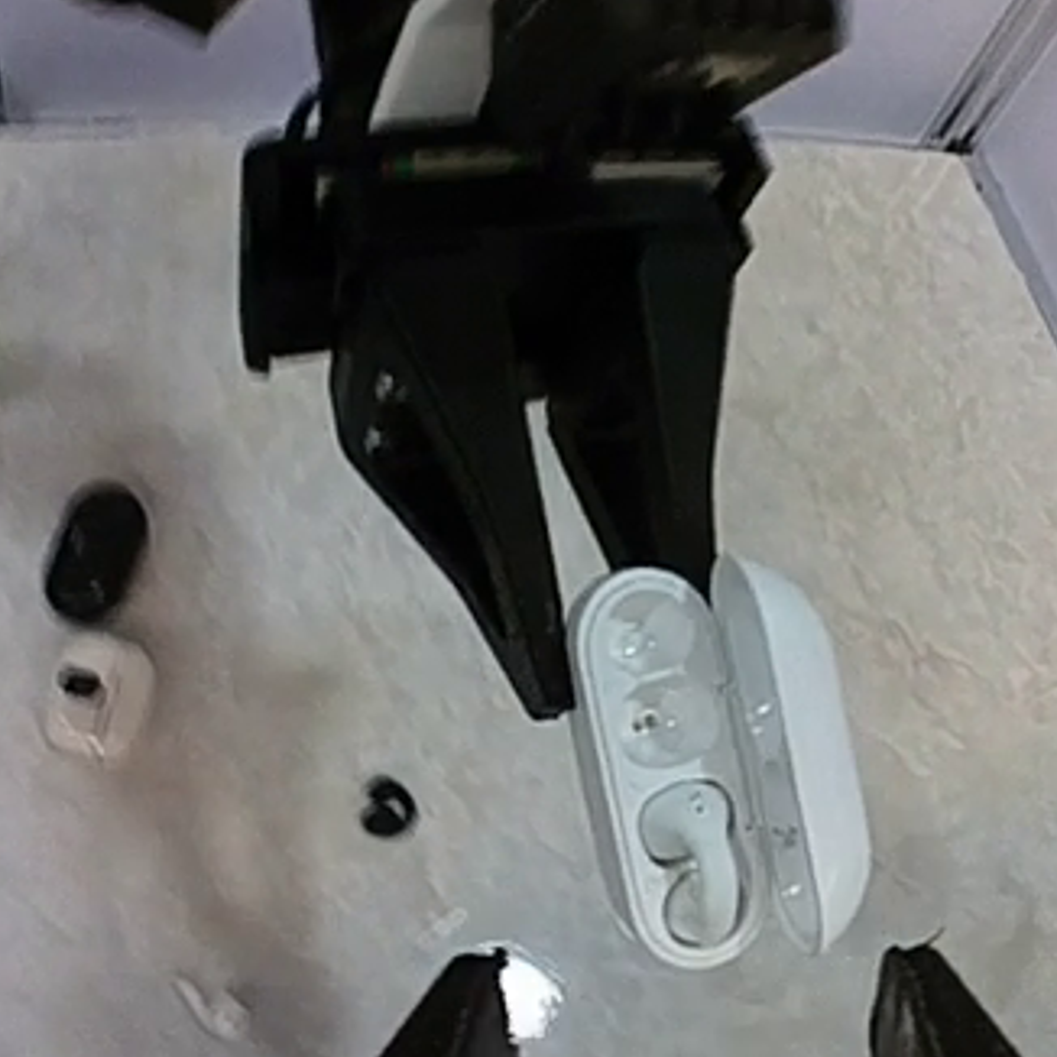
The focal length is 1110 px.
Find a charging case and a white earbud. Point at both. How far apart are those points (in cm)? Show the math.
Charging case: pixel (698, 688), depth: about 17.2 cm
White earbud: pixel (685, 825), depth: about 16.4 cm
Difference across the image: about 2.0 cm
Depth difference = 17.2 - 16.4 = 0.8 cm
Total distance = sqrt(difference across the image^2 + depth difference^2) = sqrt(2.0^2 + 0.8^2) = 2.2 cm
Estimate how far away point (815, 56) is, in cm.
14.1
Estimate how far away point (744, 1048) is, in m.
0.437
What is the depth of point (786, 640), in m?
0.167
